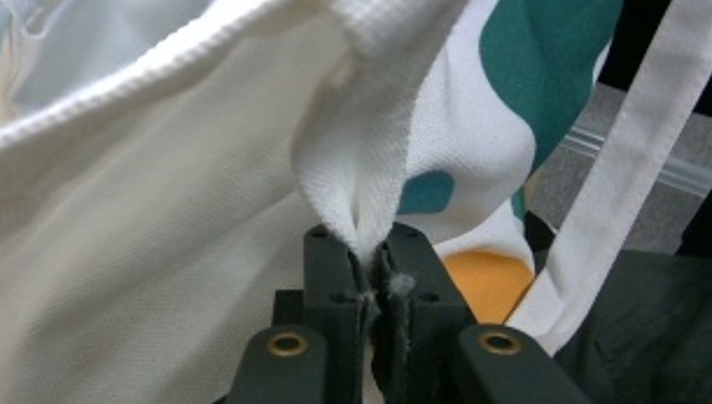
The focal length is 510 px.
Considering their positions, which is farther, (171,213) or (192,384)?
(192,384)

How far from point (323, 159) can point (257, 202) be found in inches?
1.47

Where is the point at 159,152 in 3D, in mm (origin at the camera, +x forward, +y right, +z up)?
(119, -47, 12)

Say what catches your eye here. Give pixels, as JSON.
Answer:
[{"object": "white strap", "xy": [643, 145]}]

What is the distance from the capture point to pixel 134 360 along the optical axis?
14.4 cm

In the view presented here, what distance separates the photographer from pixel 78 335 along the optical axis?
0.439 feet

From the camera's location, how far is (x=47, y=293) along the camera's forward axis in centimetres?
12.0

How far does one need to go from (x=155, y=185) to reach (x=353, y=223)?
49mm

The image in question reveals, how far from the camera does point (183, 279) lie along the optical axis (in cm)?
13.6

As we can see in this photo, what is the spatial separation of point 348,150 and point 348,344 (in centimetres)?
4.1

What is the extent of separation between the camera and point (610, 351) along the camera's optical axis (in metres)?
0.310

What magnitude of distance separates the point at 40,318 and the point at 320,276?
8.4 centimetres

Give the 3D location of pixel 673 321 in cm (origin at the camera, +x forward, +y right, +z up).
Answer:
(31.5, 19.1, -7.2)

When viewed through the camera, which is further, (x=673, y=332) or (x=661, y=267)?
(x=661, y=267)

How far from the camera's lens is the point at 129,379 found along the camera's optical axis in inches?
5.71

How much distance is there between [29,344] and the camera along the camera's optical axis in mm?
128

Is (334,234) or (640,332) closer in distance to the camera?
(334,234)

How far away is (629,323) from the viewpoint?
322mm
